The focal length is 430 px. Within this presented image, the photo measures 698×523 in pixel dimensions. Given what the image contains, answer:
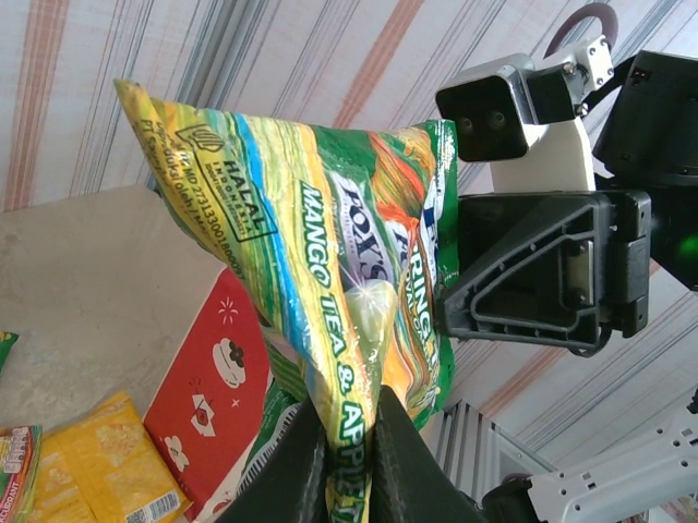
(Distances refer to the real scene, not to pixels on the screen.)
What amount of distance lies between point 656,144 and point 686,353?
24.48 inches

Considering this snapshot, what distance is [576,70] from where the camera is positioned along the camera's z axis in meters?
0.18

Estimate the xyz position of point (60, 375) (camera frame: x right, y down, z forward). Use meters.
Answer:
(-0.313, 0.128, 0.463)

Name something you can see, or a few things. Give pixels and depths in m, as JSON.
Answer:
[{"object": "bag", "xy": [213, 381], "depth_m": 0.374}, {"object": "yellow packet", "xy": [109, 457], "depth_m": 0.409}]

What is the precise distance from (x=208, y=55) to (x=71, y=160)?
0.950 feet

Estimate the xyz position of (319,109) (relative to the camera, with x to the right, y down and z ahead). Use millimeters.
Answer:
(-44, -259, 735)

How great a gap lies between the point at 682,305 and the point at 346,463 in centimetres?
77.3

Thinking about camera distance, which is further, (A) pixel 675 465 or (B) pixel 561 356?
(B) pixel 561 356

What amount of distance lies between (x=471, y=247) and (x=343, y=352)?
139 mm

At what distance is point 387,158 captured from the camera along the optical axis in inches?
4.80

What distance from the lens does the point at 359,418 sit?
7.7cm

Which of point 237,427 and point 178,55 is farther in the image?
point 178,55

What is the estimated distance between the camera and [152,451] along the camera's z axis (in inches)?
16.87

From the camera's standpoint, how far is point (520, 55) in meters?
0.19

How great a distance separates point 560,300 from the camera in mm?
176

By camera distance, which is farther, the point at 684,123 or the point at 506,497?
the point at 506,497

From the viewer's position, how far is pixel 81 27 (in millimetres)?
528

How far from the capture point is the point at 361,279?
94mm
